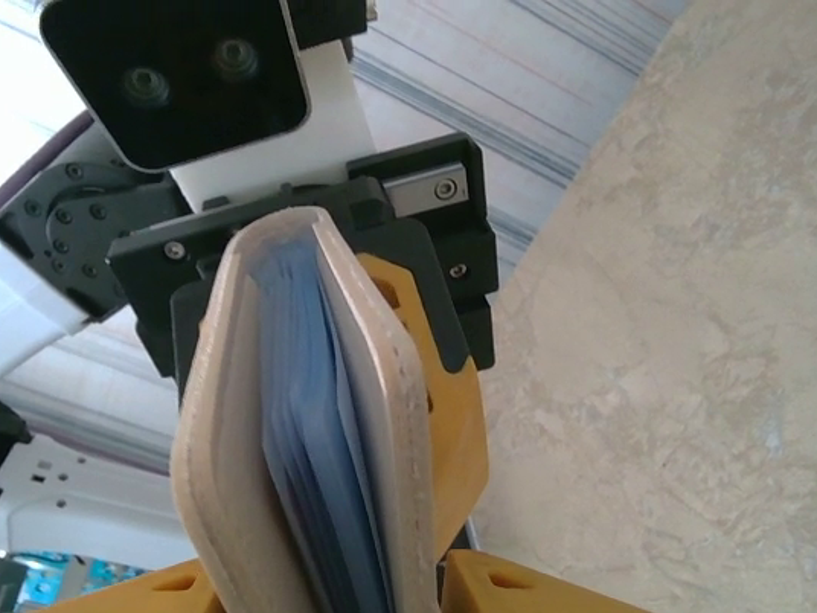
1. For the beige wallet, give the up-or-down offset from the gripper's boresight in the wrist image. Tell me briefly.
Roughly 0.038 m up.
